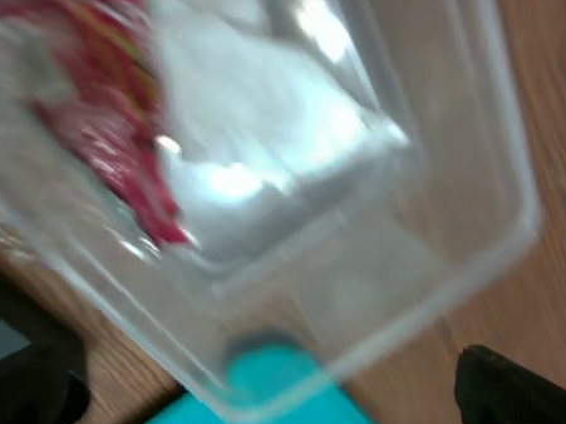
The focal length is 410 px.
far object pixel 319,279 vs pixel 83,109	pixel 319,279
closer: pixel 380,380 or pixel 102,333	pixel 102,333
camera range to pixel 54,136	19.4 cm
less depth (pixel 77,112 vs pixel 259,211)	pixel 77,112
